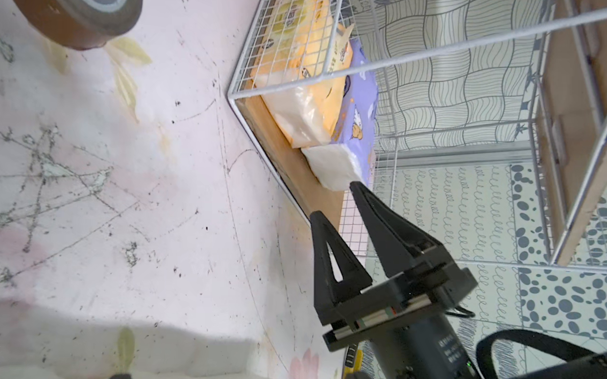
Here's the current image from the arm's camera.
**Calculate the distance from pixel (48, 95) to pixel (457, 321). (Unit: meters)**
0.744

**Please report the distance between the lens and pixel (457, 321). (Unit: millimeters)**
694

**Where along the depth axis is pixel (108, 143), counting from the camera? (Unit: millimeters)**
166

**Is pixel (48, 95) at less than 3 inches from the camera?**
no

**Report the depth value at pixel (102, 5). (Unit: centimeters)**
13.9

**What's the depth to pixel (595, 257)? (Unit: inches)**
26.8

